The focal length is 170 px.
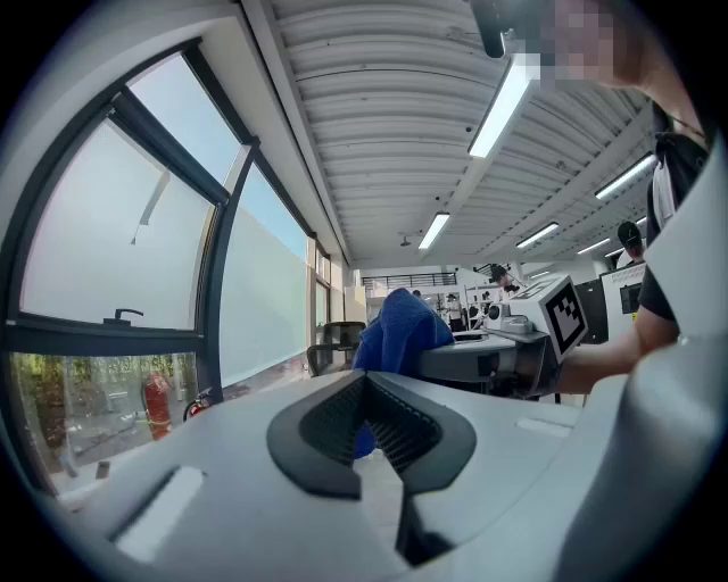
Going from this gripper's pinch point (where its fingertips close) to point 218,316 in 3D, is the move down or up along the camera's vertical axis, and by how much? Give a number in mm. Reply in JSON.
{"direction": "down", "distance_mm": 99}

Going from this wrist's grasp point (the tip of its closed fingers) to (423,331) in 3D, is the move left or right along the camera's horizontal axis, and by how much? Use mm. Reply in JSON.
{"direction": "right", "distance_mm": 44}

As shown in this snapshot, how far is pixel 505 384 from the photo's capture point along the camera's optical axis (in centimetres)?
13.3

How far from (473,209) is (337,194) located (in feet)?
7.27

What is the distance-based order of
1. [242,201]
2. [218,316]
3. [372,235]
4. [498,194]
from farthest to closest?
[372,235] > [498,194] > [242,201] > [218,316]

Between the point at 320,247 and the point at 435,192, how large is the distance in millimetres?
2113

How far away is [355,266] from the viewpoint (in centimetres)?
416.2

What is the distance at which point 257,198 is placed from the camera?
1.29m

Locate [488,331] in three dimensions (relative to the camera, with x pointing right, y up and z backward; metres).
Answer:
(0.143, -0.049, -0.165)

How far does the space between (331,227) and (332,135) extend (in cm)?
140.6

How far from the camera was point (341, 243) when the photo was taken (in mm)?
3298

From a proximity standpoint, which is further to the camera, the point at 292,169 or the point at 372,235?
the point at 372,235

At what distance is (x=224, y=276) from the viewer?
0.95m

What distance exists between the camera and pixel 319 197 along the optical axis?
1.96m

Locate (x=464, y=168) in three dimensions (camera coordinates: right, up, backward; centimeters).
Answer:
(127.8, 149.2, -169.1)

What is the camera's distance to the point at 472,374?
12.8 centimetres

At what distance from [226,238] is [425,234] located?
2710 millimetres

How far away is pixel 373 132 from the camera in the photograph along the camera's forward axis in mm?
1329

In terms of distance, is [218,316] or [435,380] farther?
[218,316]

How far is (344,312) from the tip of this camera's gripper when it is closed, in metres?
3.25

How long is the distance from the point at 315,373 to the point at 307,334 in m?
1.27

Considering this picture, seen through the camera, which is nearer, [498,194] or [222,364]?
[222,364]

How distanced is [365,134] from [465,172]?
1.33 m

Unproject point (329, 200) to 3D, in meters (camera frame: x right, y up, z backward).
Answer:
(-0.422, 1.146, -2.073)

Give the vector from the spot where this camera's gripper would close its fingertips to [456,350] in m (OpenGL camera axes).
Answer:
(0.075, -0.001, -0.024)

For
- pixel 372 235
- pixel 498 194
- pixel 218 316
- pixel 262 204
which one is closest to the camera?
pixel 218 316

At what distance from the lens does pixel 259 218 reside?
1343mm
